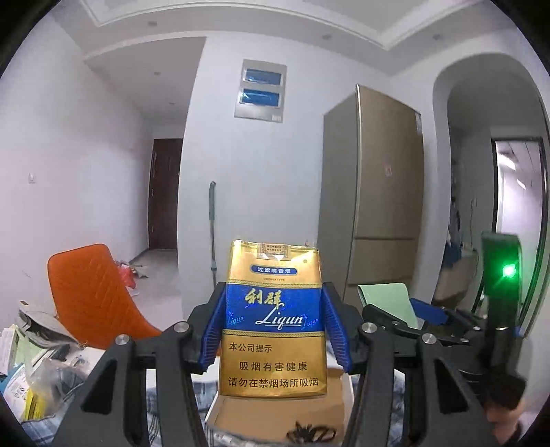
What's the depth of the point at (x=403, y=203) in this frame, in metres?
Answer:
1.020 m
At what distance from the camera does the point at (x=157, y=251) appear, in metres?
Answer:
3.682 m
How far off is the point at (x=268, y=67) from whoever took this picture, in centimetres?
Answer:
120.3 cm
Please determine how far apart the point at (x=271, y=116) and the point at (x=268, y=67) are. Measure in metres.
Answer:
0.429 m
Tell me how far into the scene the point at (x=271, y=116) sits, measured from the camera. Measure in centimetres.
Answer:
128.4 cm
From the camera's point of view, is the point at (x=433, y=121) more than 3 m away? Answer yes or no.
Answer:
No
